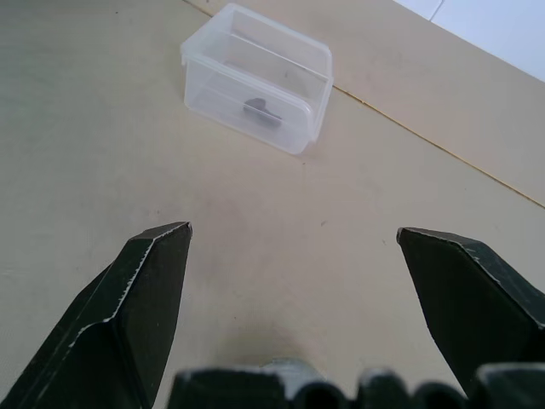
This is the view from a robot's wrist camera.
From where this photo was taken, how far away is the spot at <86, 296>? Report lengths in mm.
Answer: 61 millimeters
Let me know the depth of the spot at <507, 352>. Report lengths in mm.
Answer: 61 millimeters
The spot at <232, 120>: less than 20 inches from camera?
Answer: Yes
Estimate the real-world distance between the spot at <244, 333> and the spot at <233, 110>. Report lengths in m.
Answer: 0.149 meters
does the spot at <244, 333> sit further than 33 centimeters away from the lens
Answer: No
